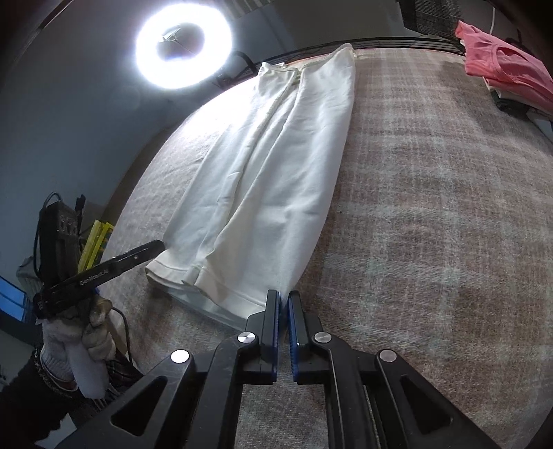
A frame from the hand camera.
Estimate the distance between the camera and the spot at (212, 303).

0.153 m.

Estimate the distance between the camera and the spot at (147, 197).

0.352 m.

Estimate the distance between the camera and the spot at (326, 372).

0.064 m.

